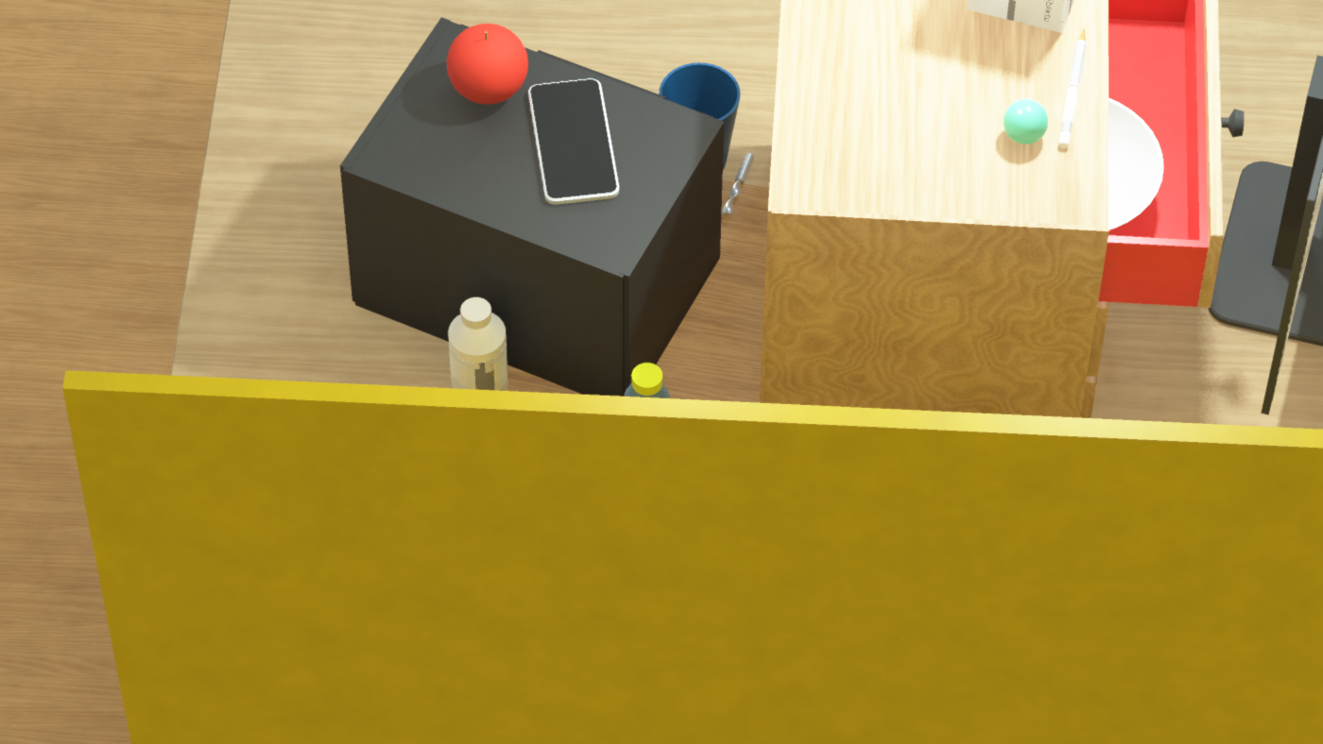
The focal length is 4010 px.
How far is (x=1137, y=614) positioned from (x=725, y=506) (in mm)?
410

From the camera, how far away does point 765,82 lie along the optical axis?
14.122 feet

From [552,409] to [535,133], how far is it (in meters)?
0.538

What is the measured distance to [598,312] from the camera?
3932 mm

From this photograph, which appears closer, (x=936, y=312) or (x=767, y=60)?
(x=936, y=312)

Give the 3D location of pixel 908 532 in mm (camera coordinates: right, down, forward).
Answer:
(223, 145, 3621)

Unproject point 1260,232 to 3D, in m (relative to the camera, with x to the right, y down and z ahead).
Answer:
(0.622, -0.145, 4.174)

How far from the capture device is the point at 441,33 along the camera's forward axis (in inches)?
159.54

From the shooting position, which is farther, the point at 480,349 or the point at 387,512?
the point at 480,349

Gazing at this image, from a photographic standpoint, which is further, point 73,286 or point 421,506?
point 73,286

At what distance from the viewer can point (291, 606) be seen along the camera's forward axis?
3775 mm

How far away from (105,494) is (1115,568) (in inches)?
36.21

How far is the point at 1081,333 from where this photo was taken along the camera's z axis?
3.849 meters

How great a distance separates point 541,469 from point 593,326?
40.7 cm

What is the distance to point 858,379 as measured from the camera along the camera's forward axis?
393.1 cm

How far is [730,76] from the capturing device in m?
4.167

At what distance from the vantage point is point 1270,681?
3.788 metres
